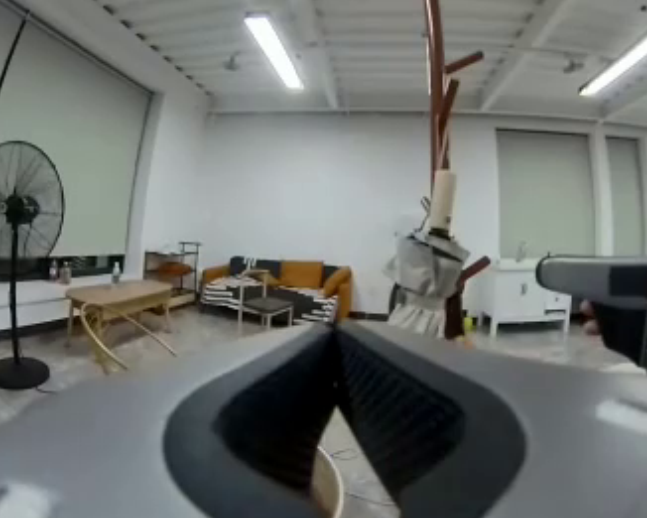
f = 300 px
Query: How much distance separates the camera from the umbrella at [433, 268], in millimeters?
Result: 409
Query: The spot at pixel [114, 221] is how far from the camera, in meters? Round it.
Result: 2.78
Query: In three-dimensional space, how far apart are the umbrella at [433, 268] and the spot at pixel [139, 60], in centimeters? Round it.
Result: 339
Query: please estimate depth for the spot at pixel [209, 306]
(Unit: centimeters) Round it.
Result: 365
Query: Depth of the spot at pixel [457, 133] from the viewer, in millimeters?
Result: 3263
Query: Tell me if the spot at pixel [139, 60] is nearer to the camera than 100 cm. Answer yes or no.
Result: No
